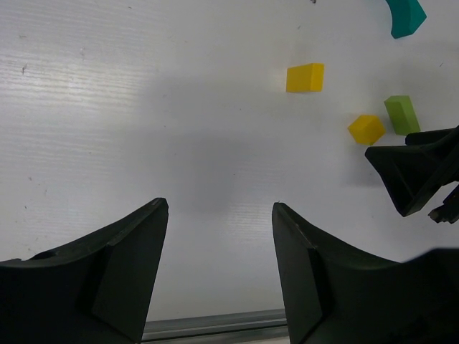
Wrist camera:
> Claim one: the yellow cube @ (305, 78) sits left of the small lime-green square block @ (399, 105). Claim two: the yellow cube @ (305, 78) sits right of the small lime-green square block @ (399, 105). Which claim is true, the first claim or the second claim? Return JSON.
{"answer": "the first claim"}
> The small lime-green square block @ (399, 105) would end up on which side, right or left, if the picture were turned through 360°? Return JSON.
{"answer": "right"}
